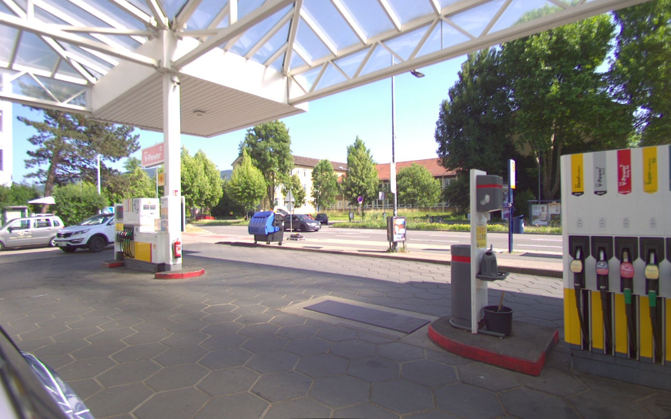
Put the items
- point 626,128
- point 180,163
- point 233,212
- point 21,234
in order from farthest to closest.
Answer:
1. point 233,212
2. point 626,128
3. point 21,234
4. point 180,163

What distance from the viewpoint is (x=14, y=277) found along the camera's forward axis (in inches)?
361

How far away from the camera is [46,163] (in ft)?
85.5

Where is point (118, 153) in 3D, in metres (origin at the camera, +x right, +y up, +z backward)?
(-17.41, 4.43, -28.72)

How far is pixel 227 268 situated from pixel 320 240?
444 inches

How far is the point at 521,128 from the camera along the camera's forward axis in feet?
114

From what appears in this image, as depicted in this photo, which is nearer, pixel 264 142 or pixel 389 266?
pixel 389 266

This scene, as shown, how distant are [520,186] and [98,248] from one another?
44278 mm

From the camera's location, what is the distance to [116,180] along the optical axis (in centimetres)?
2980

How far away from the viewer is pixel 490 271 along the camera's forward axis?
341 inches

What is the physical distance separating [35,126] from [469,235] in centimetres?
3113

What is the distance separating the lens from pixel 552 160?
41716mm

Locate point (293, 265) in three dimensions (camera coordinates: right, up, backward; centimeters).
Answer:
(-107, -159, -996)

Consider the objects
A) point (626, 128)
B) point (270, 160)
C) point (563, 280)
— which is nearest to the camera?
point (563, 280)

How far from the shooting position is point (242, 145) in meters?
70.3

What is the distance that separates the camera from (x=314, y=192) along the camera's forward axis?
7384 centimetres

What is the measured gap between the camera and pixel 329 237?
2484 cm

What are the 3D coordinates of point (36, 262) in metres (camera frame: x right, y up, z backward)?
(-10.77, -1.92, -12.79)

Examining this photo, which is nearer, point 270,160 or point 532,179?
point 532,179

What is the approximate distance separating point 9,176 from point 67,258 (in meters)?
16.9

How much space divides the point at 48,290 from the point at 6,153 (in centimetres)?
2448

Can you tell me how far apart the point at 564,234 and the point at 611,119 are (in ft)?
116

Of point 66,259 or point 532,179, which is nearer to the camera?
point 66,259
